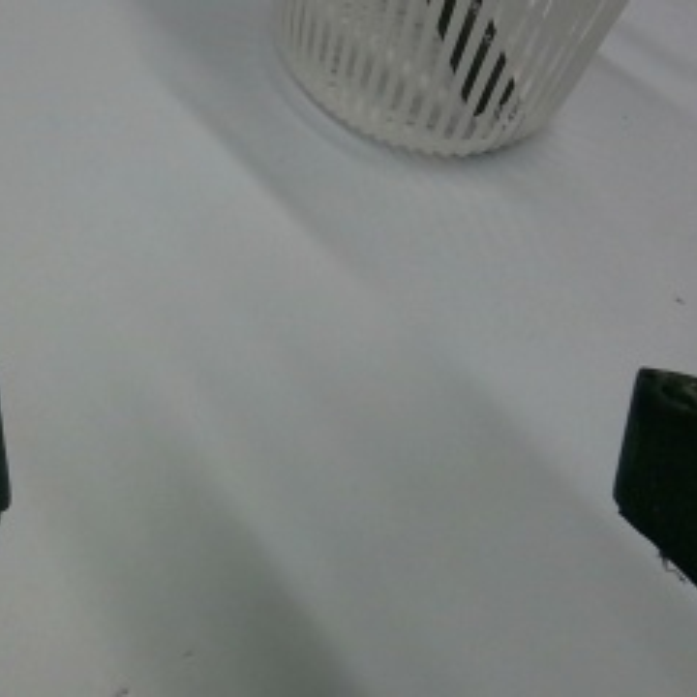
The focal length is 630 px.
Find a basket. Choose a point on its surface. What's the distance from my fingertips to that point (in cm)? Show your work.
Where the fingertips would meet: pixel (307, 384), depth ≈ 11.2 cm
Basket: pixel (439, 68), depth ≈ 20.4 cm
Ahead = object depth − fingertip depth = 20.4 − 11.2 = 9.2 cm
Right of the fingertips ≈ 5.1 cm
Down from the fingertips ≈ -9.7 cm
Total distance = √(ahead² + right² + down²) = √(9.2² + 5.1² + (-9.7)²) = 14.3 cm
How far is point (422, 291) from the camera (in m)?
0.215
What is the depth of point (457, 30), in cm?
19.3
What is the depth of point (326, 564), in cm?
17.0
